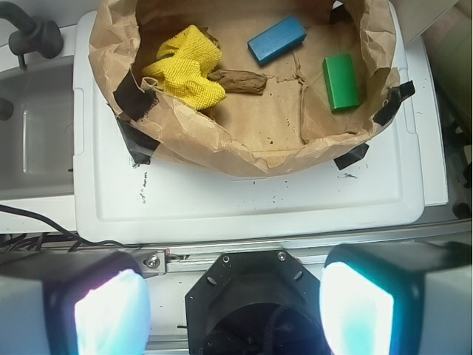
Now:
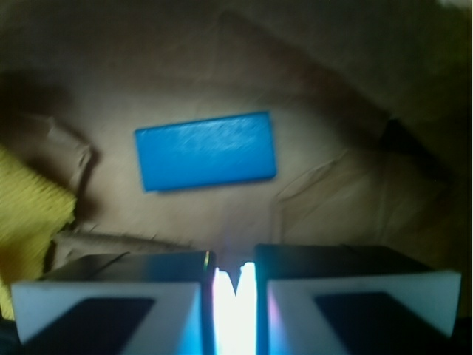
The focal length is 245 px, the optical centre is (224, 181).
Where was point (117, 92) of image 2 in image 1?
[223, 19]
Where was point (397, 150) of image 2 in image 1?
[336, 21]
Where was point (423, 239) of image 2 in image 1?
[355, 49]
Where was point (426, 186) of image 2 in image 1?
[350, 30]
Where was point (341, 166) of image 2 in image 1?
[317, 33]
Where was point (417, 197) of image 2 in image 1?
[348, 35]
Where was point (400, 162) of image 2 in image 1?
[339, 25]
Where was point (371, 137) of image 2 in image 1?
[325, 20]
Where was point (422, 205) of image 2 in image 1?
[351, 37]
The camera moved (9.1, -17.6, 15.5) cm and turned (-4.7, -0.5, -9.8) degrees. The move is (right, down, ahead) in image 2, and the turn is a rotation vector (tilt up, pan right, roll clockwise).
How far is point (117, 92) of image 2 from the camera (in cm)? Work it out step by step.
Same point in image 1: (223, 19)
Lens distortion: too large to triangulate
Depth ≈ 12.0 cm
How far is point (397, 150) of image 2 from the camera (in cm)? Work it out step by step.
Same point in image 1: (336, 21)
Lens distortion: too large to triangulate
Depth ≈ 10.9 cm
